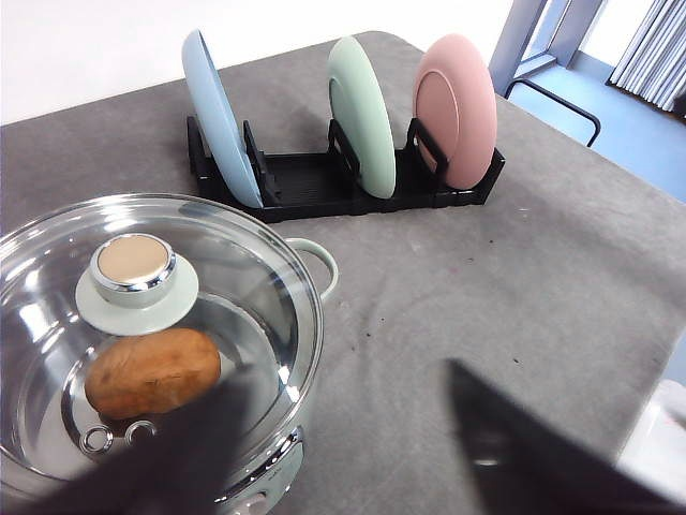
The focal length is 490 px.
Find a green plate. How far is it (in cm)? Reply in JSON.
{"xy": [362, 113], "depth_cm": 52.5}
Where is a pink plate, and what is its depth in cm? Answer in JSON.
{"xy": [456, 102], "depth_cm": 59.0}
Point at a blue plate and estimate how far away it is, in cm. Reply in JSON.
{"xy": [214, 107], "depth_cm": 47.5}
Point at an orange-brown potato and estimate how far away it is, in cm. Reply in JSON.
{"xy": [152, 370], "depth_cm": 34.6}
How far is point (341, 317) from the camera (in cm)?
53.3
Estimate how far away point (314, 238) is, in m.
0.612
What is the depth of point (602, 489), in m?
0.074
